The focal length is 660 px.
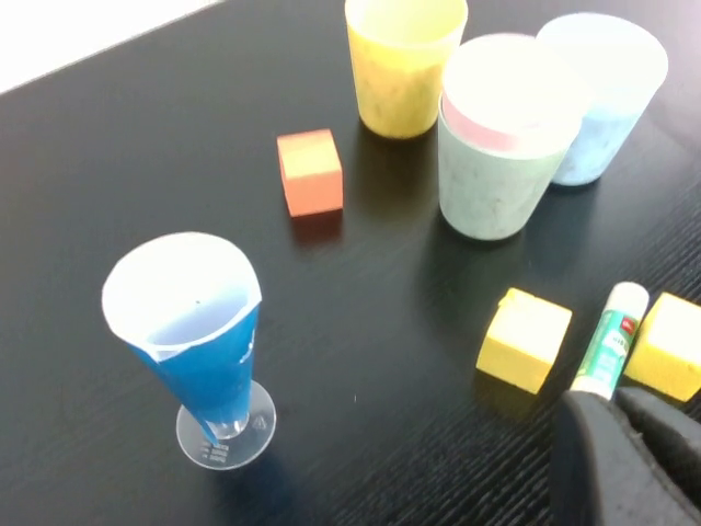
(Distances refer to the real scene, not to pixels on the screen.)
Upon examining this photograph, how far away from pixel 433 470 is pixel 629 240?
0.710 feet

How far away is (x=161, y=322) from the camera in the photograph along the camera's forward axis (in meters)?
0.289

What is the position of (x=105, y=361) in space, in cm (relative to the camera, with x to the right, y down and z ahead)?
(-14.3, 5.3, 38.9)

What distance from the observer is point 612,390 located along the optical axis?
36.7 centimetres

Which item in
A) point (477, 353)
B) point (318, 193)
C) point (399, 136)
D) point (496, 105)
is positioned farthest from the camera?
point (399, 136)

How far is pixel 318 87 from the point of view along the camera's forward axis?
0.552m

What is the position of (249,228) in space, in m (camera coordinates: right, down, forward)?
(-0.071, -0.028, 0.454)

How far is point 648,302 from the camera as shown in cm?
42.0

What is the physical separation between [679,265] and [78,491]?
384 millimetres

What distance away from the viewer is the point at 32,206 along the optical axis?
18.22 inches

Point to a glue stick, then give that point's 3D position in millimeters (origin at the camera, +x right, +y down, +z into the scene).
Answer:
[608,340], at (145, 40, 381)

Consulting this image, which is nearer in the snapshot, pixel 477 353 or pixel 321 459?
pixel 321 459

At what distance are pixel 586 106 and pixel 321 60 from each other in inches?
10.97

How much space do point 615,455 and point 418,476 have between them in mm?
272

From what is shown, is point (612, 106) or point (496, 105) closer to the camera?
point (496, 105)

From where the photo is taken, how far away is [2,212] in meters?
0.459

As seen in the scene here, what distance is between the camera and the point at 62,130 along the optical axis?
1.678 feet

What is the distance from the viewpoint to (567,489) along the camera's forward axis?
107mm
